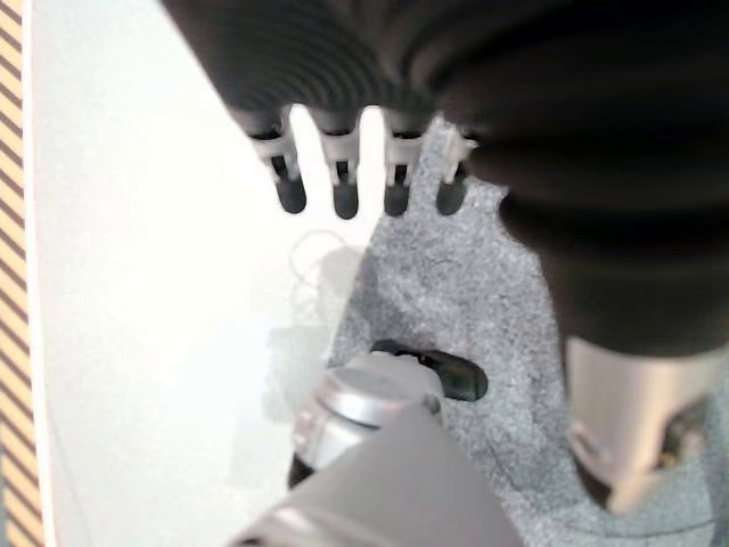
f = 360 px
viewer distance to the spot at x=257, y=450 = 0.637 metres
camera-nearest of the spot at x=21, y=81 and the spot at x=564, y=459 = the spot at x=564, y=459
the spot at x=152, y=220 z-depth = 0.673 metres
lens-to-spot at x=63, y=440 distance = 0.671 metres
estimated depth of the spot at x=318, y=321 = 0.635 metres
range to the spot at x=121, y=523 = 0.656 metres
